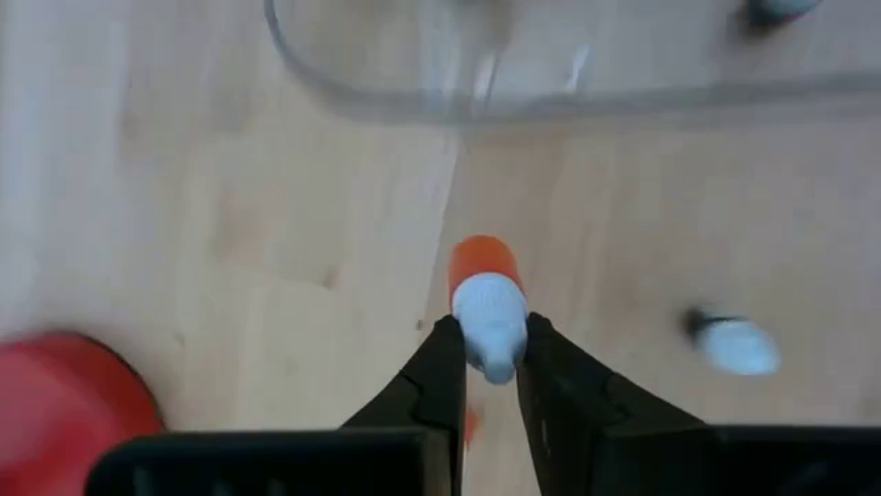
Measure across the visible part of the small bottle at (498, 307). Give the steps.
Real size ~ 1.7 cm
Endpoints: (457, 318), (525, 300)
Size in the image = sqrt((525 - 457)**2 + (318 - 300)**2) = 70 px
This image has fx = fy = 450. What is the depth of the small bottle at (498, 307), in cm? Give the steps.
Depth = focal length * real size / size in the image = 450 * 1.7 / 70 = 10.9 cm
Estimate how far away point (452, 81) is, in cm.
20.1
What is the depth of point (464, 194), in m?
0.204
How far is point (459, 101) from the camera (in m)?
0.201
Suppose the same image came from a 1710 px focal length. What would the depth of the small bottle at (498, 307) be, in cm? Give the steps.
Depth = focal length * real size / size in the image = 1710 * 1.7 / 70 = 41.5 cm
